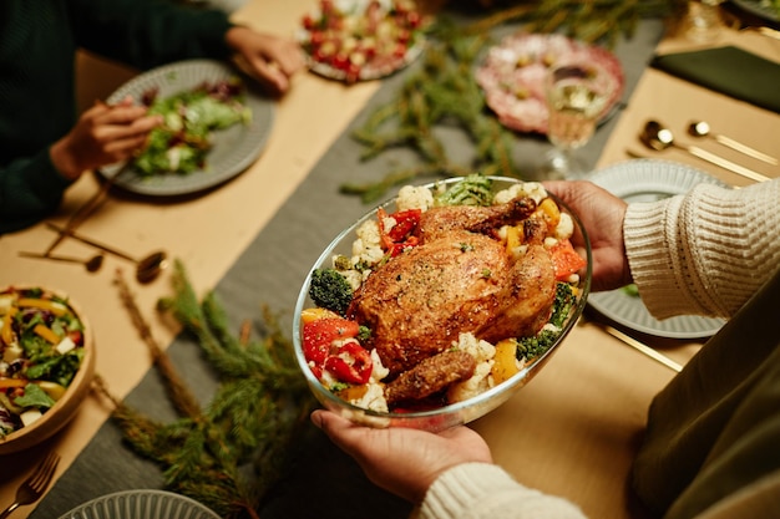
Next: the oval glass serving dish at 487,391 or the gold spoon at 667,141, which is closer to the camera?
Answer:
The oval glass serving dish sits closer.
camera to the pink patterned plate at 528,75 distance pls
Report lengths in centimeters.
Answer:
I'd say 110.4 cm.
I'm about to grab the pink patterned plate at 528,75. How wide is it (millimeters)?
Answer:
roughly 219 mm
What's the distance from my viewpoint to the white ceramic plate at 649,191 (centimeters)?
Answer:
Looks like 91.5 cm.
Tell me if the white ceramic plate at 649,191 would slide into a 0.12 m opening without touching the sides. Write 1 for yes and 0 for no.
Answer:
0
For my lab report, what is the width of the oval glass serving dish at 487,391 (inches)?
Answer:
Approximately 8.7 in.
